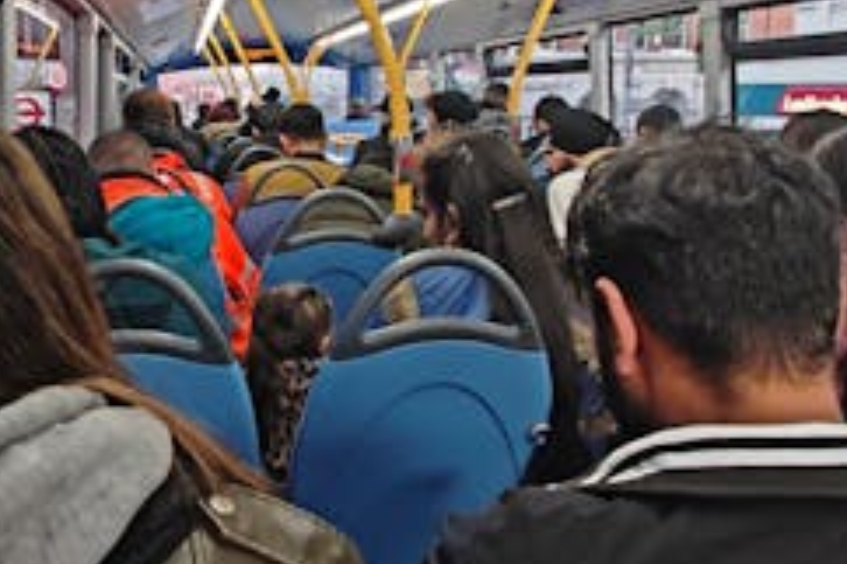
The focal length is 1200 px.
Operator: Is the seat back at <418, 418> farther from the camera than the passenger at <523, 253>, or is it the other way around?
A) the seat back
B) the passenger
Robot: B
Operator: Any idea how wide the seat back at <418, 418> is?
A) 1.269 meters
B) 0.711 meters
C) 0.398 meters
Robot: C
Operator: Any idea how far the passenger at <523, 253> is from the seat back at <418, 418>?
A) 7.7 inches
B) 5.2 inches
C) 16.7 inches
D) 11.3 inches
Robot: C
